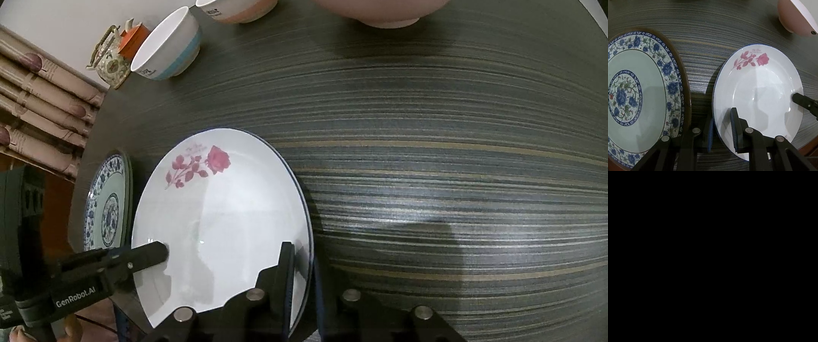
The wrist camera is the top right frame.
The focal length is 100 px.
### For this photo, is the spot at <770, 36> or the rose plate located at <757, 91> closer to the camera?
rose plate located at <757, 91>

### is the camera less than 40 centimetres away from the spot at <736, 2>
Yes.

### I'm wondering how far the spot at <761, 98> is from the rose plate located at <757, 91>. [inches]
0.5

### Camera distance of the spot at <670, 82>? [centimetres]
11.0

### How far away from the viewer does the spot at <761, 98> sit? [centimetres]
13.8

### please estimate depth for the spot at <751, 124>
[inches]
5.2

